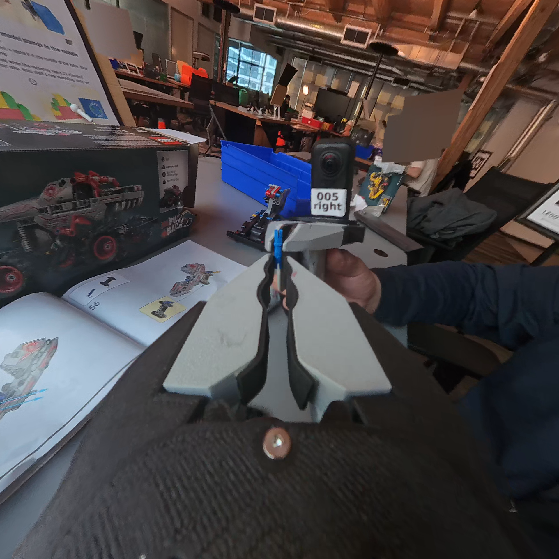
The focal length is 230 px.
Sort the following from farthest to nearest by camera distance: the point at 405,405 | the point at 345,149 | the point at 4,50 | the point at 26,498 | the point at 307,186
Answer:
the point at 307,186
the point at 4,50
the point at 345,149
the point at 26,498
the point at 405,405

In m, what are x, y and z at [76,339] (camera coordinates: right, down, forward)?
(-0.168, 0.050, 0.194)

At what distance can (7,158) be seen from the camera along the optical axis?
168 mm

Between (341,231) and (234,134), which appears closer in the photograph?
(341,231)

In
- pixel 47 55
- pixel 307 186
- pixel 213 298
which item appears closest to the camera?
pixel 213 298

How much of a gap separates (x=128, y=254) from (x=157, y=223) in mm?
57

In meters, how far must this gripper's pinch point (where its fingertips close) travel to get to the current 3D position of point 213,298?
0.066

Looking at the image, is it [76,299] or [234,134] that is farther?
[234,134]

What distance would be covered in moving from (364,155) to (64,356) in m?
3.010

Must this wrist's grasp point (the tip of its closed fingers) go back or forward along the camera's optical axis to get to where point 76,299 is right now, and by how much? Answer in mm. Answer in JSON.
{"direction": "forward", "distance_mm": 86}

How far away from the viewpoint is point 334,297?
0.323 feet

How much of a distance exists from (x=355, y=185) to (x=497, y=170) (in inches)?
28.01

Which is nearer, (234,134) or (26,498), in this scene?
(26,498)

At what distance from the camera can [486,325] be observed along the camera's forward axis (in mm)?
349

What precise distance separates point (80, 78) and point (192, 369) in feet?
1.551

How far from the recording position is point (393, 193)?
828 mm

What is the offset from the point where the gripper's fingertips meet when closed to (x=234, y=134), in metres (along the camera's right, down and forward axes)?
(-0.631, -2.004, 3.116)

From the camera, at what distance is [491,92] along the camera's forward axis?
2.616m

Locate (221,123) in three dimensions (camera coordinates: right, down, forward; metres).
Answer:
(-0.779, -2.116, 3.177)

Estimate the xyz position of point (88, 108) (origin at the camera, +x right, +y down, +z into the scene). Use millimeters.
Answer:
(-274, -245, 336)

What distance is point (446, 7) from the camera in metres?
4.410

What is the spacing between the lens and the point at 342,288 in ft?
0.835

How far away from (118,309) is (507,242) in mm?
5801

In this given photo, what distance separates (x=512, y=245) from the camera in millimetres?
4076

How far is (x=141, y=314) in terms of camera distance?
239 mm

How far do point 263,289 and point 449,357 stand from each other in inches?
19.09

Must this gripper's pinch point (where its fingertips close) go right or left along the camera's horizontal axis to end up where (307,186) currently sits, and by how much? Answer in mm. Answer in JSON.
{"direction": "right", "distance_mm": 85}
